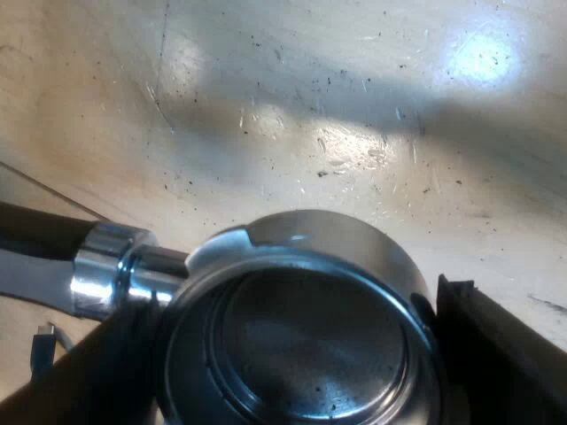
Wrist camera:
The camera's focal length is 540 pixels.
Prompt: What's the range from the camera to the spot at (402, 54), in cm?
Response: About 22 cm

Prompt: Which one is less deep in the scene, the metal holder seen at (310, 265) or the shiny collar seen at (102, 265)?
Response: The metal holder

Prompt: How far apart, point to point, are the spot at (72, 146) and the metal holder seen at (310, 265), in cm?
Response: About 25 cm

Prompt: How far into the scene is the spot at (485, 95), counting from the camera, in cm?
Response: About 21 cm

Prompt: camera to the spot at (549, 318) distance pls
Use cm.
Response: About 23 cm

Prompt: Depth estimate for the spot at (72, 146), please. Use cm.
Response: About 31 cm

